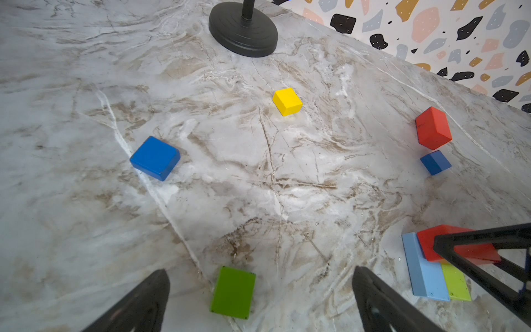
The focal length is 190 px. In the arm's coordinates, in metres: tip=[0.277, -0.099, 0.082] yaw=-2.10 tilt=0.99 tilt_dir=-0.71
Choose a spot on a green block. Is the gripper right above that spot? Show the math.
Green block: at (232, 292)
Spot straight below the gripper: (239, 283)
Gap right in the image ≈ -0.005 m
Gap up in the image ≈ -0.005 m
Image right, in the arm's axes = (cos(yaw), sin(yaw)) = (cos(-2.10), sin(-2.10)) = (-0.505, -0.863)
Image up, in the arm's axes = (-sin(yaw), cos(yaw)) = (0.863, -0.505)
Move = gap right × image right + gap up × image up = -0.005 × (-0.505, -0.863) + (-0.005) × (0.863, -0.505) = (-0.002, 0.007) m
Goal = tip + move = (0.277, -0.099) + (-0.002, 0.007) = (0.275, -0.092) m
Distance to move = √((-0.002)² + 0.007²) = 0.007 m
Lined up (within 0.02 m)? 0.007 < 0.02, so yes
